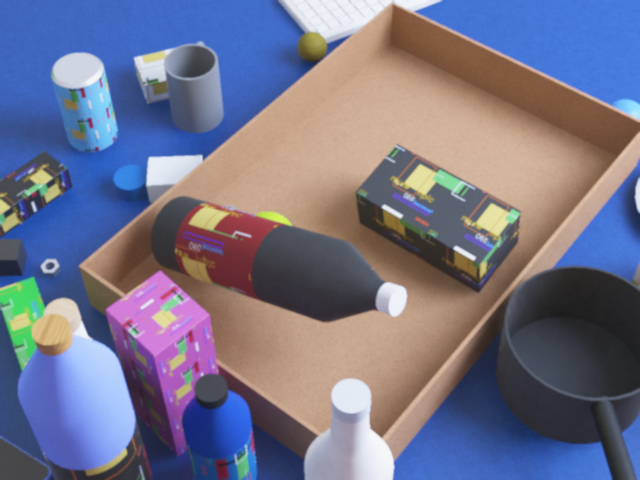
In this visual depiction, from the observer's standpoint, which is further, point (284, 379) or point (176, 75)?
point (176, 75)

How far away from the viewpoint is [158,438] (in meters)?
1.11

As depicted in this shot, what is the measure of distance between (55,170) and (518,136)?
609 millimetres

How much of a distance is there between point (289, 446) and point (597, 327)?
0.38 m

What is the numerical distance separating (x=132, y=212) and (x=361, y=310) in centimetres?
40.2

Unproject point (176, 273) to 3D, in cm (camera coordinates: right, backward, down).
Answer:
(-17.3, -124.3, 4.0)

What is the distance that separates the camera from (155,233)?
1167 mm

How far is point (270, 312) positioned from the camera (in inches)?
47.46

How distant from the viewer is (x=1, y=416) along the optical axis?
1.12 meters

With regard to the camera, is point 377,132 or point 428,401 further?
point 377,132

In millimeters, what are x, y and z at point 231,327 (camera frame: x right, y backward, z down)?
(-102, -1193, 101)

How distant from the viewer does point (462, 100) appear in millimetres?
1430

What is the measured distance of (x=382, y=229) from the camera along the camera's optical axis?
1262mm

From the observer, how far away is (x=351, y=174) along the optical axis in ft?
4.41

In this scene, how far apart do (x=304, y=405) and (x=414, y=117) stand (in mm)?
472

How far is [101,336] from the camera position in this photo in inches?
46.83

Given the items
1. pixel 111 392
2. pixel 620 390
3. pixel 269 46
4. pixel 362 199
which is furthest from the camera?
pixel 269 46

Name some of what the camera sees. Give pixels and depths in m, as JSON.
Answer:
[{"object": "box", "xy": [438, 217], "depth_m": 1.201}, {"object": "pot", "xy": [574, 356], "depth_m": 1.163}]
